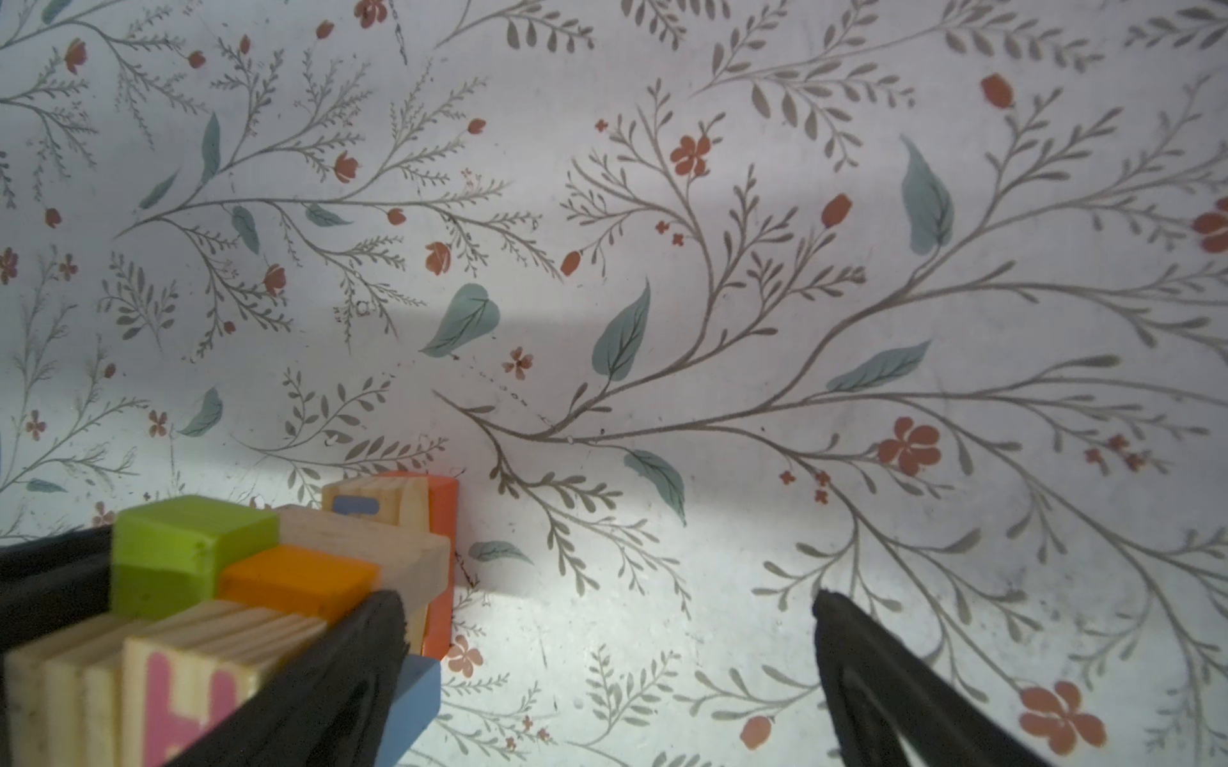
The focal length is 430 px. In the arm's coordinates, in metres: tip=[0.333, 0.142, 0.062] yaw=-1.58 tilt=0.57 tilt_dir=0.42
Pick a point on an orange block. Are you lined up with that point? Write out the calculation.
Orange block: at (291, 579)
Where the gripper would land: (644, 542)
Gap right in the image ≈ -0.060 m
Gap up in the image ≈ 0.010 m (as if seen from straight overhead; perspective puts the point's pixel below the landing spot)
Image right, in the arm's axes = (cos(yaw), sin(yaw)) = (cos(-1.58), sin(-1.58)) = (-0.009, -1.000)
Image up, in the arm's axes = (-sin(yaw), cos(yaw)) = (1.000, -0.009)
Move = gap right · image right + gap up · image up = -0.060 · (-0.009, -1.000) + 0.010 · (1.000, -0.009) = (0.011, 0.060) m
Target = tip + move = (0.333, 0.142) + (0.011, 0.060) = (0.344, 0.202) m
Length of the move = √(0.011² + 0.060²) = 0.061 m
Lined up (within 0.02 m)? 0.061 ≥ 0.02, so no
